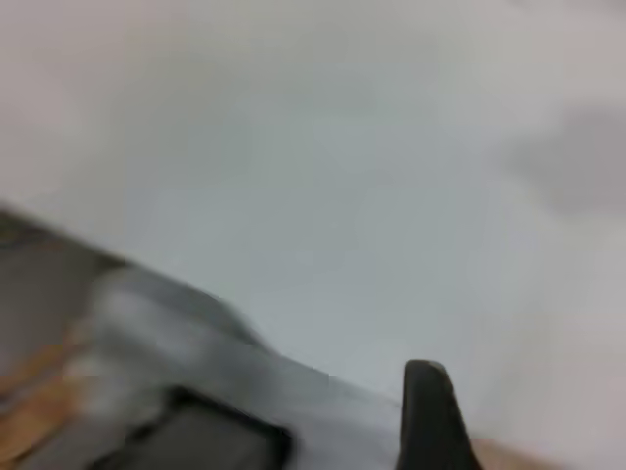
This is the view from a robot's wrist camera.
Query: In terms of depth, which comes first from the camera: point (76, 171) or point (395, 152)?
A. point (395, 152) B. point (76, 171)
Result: A
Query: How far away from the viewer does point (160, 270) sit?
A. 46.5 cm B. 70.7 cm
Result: A
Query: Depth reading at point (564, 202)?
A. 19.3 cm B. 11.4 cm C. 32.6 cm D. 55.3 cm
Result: C
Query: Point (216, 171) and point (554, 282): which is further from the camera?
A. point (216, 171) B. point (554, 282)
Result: A
